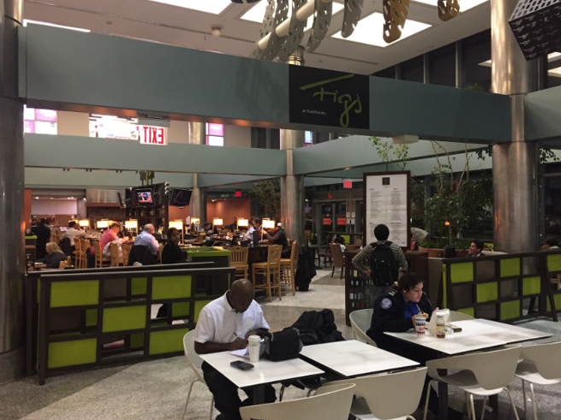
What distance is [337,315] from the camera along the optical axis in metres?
7.09

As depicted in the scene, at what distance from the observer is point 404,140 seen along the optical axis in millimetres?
6489

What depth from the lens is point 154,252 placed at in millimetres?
8482

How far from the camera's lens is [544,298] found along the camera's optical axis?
6.73 m

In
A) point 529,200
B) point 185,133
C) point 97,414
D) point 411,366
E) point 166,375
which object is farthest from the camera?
point 185,133

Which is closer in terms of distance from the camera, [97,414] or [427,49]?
[97,414]

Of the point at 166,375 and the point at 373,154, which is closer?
the point at 166,375

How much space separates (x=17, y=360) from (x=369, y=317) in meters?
3.28

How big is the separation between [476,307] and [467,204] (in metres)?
2.86

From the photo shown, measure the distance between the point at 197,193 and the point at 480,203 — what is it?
11170mm

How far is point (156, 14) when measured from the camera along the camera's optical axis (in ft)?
30.1

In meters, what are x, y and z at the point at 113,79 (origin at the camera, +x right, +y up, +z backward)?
(-1.66, 1.29, -4.75)

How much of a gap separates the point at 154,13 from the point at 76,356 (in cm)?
692

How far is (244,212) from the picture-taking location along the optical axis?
23159 millimetres

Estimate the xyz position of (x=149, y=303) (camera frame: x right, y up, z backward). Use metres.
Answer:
(-1.35, -0.96, -4.89)

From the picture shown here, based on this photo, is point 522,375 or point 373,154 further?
point 373,154

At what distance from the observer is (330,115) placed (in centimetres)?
574

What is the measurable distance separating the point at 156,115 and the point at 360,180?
10.2 metres

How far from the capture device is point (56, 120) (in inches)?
608

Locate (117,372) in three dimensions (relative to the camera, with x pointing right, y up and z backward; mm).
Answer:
(-1581, -1582, -4634)

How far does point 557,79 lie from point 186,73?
682 cm

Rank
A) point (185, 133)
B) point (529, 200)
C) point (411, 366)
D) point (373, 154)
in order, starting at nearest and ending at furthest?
point (411, 366) < point (529, 200) < point (373, 154) < point (185, 133)

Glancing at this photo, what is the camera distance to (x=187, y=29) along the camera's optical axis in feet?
32.8
